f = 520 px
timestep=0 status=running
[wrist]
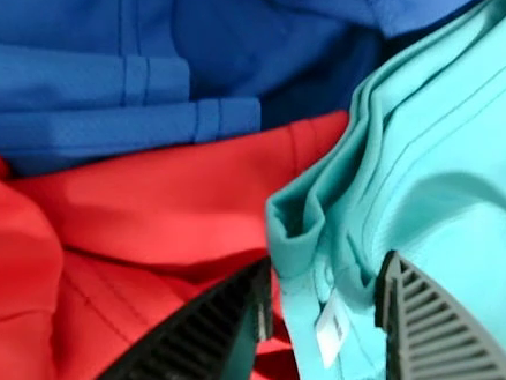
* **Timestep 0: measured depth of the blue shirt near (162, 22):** 16 cm
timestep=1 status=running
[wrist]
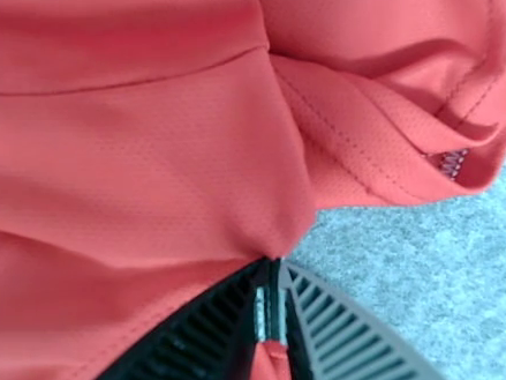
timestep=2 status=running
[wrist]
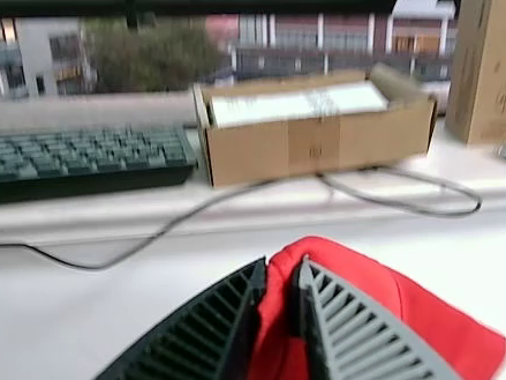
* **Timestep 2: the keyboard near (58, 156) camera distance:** 42 cm
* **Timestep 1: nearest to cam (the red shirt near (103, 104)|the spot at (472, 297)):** the red shirt near (103, 104)
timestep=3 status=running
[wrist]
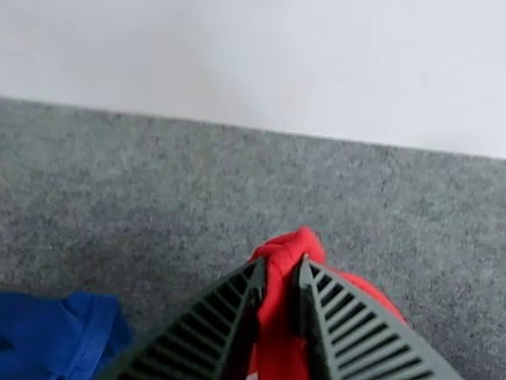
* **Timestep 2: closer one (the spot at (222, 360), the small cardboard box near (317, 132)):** the spot at (222, 360)
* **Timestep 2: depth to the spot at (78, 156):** 41 cm
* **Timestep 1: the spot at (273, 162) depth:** 14 cm
